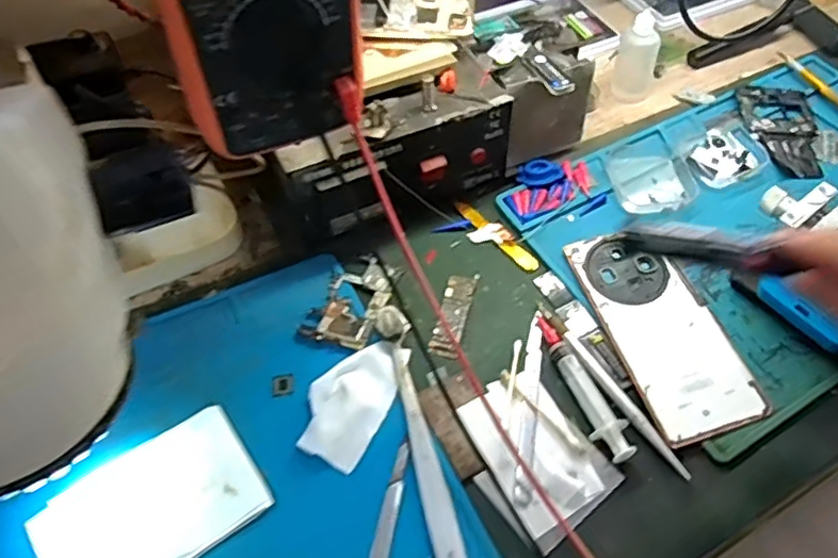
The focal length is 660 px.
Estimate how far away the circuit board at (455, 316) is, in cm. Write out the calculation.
Edges: (465, 276), (441, 356)
Physical size ≈ 5.7 cm
Size in pixels = √((465 - 441)² + (356 - 276)²) = 84 px
Distance from the camera = focal length · physical size / size in pixels = 660 · 5.7 / 84 = 44.8 cm
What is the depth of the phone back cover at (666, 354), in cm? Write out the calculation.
Edges: (610, 235), (718, 435)
Physical size ≈ 15.4 cm
Size in pixels = √((718 - 610)² + (435 - 235)²) = 227 px
Distance from the camera = focal length · physical size / size in pixels = 660 · 15.4 / 227 = 44.8 cm
